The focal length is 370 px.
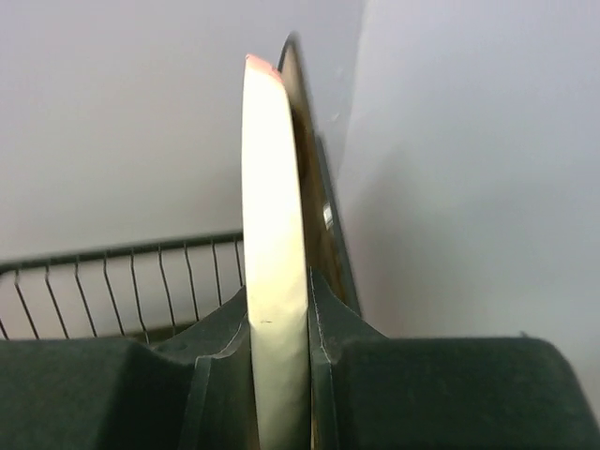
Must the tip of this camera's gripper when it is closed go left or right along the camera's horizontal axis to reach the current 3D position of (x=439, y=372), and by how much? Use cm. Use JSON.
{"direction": "right", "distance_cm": 1.8}

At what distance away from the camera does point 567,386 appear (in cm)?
3.1

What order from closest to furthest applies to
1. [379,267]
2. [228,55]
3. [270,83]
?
1. [270,83]
2. [228,55]
3. [379,267]

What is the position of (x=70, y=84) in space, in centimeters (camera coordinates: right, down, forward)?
(-15.6, -9.6, 24.5)

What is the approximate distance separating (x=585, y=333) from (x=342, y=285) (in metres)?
0.116

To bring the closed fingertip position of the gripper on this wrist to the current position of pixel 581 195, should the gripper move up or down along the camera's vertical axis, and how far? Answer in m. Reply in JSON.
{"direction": "up", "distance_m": 0.033}

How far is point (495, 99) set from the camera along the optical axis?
0.181 m

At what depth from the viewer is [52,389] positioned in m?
0.031

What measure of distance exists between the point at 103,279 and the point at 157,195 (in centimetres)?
12.9

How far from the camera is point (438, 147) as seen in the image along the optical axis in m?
0.233

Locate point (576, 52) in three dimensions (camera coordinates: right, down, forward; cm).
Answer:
(10.5, -6.7, 14.0)

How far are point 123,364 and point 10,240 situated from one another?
37.7 cm

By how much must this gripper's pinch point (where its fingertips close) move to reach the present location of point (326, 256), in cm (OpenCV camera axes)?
(1.6, -0.8, 0.2)

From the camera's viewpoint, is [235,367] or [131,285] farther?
[131,285]

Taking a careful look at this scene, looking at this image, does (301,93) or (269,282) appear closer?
(269,282)

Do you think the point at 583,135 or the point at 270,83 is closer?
the point at 270,83

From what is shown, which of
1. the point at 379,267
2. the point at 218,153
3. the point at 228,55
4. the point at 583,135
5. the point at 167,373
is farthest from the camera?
the point at 379,267

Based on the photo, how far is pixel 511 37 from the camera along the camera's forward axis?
0.165 meters

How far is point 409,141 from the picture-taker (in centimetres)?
26.2

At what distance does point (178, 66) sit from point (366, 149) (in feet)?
0.541

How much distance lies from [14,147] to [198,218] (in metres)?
0.154

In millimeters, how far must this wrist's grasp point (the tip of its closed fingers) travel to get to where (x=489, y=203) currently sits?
126

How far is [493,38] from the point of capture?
0.174m

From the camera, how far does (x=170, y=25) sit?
23.8cm

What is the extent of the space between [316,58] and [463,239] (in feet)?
0.569

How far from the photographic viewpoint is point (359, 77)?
304mm

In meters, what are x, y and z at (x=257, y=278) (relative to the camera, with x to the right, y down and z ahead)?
(-0.011, 0.012, 0.089)
